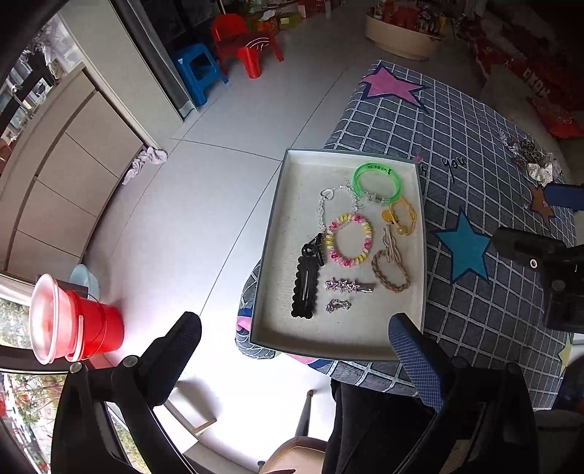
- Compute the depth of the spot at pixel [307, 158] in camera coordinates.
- It's 0.337 m away.
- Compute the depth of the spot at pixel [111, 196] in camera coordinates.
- It's 1.121 m away.
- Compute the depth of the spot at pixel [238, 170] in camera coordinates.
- It's 1.040 m away.
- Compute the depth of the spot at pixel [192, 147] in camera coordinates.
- It's 1.136 m away.
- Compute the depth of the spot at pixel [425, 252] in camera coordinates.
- It's 0.254 m away.
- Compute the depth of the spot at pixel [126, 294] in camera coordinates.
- It's 0.916 m away.
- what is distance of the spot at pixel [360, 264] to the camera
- Maybe 0.289 m.
